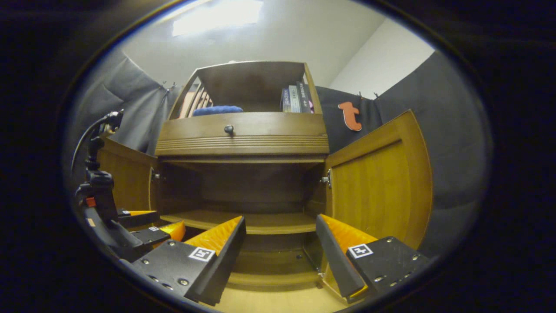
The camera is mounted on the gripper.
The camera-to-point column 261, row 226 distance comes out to 16 inches.
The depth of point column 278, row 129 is 15 inches.
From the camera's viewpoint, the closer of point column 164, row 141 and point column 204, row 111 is point column 164, row 141.
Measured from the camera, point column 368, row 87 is 49 inches away.
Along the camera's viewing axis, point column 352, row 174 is 10 inches out.
